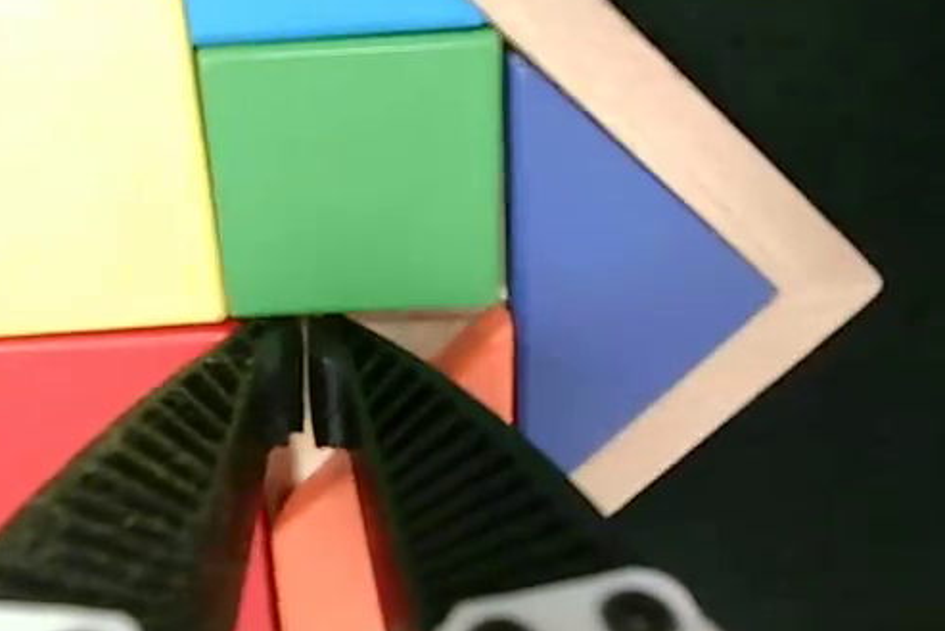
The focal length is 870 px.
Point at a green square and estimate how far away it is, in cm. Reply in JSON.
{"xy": [353, 148], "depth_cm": 11.2}
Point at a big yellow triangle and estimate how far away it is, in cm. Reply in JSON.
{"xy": [22, 190], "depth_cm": 11.3}
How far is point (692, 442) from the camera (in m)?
0.133
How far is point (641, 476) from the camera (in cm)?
13.5
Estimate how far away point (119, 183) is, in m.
0.113
